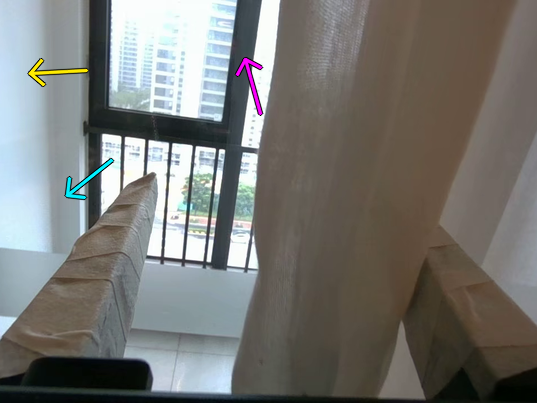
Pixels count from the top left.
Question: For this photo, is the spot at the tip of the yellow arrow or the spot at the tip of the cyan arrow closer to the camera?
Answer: the spot at the tip of the yellow arrow

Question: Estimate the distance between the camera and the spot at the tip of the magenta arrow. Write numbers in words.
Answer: one hundred seventy-three centimetres

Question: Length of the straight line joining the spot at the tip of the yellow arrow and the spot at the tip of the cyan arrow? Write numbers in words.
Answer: sixty-one centimetres

